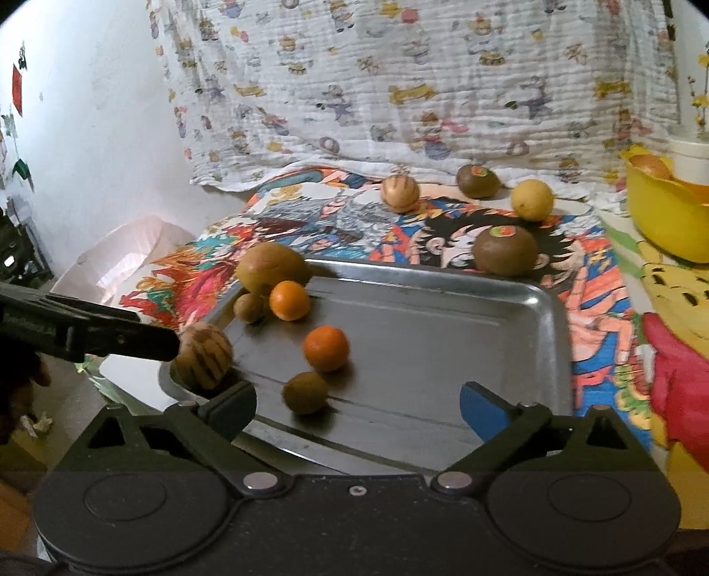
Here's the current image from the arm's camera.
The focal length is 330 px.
Query: As seen in the photo, which lies farther from the camera: the spot at pixel (95, 186) or the spot at pixel (605, 232)?
Result: spot at pixel (95, 186)
Query: How far away does the spot at pixel (207, 99) sit from the point where this was shot in cm? Roughly is fine. Number only.
Result: 55
Query: Could you work out the distance between the spot at pixel (250, 204) and the spot at pixel (395, 249) in cm? Roughly is fine. Number only.
Result: 30
Query: Range to the spot at pixel (505, 69) in cm? Roughly is fine. Number only.
Result: 34
